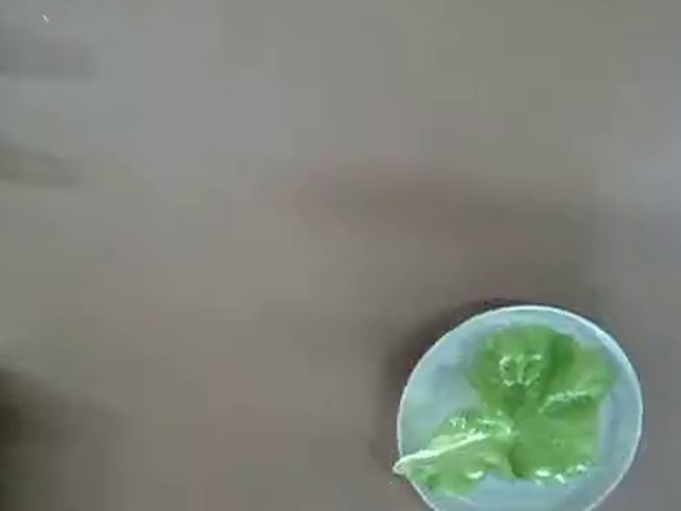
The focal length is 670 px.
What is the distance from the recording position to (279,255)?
489 mm

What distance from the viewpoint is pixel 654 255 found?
496 mm

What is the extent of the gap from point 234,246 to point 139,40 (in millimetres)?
152

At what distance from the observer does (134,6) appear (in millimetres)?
461

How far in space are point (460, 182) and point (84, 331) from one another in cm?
29.5

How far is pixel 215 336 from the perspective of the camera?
497 mm

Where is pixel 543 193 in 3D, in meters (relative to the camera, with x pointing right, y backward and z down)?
(0.145, -0.487, -0.044)

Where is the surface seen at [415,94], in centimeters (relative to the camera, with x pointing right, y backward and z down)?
(5.1, -47.4, -11.0)

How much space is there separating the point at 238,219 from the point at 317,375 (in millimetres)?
130

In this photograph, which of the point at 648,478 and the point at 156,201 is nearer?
the point at 156,201

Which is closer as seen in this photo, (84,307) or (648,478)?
(84,307)

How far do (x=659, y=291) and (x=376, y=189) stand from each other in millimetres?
226

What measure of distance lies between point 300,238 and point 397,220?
7.1cm

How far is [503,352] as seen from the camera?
0.49m

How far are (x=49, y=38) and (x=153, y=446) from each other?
30.0 centimetres

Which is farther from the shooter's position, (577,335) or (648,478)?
(648,478)

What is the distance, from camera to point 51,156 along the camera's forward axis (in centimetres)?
47.4

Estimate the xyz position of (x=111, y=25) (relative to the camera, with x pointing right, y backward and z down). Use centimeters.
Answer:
(-15.3, -46.3, -15.3)

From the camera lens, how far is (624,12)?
18.47 inches

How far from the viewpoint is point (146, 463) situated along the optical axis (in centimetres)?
51.1

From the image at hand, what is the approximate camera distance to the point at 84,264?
1.595 feet
